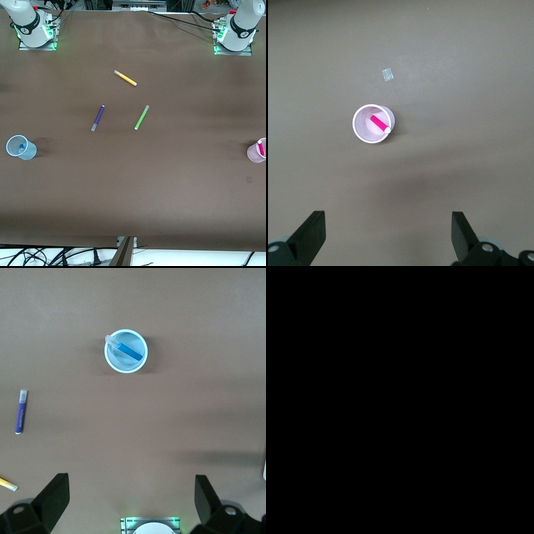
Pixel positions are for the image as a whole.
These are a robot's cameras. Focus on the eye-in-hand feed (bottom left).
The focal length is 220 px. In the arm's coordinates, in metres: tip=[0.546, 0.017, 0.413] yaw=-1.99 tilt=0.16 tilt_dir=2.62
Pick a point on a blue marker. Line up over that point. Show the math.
Blue marker: pixel (127, 350)
Spot straight below the gripper: (144, 381)
Error right in the image ≈ -0.037 m
Error up in the image ≈ 0.082 m
Image right, in the arm's axes = (cos(yaw), sin(yaw)) = (cos(-1.99), sin(-1.99)) = (-0.407, -0.913)
Image up, in the arm's axes = (-sin(yaw), cos(yaw)) = (0.913, -0.407)
Move = error right × image right + error up × image up = -0.037 × (-0.407, -0.913) + 0.082 × (0.913, -0.407) = (0.090, 0.000) m
Target = tip + move = (0.546, 0.017) + (0.090, 0.000) = (0.636, 0.017) m
Length of the move = √(0.090² + 0.000²) = 0.090 m
Lined up before moving (within 0.02 m)? 0.090 ≥ 0.02, so no
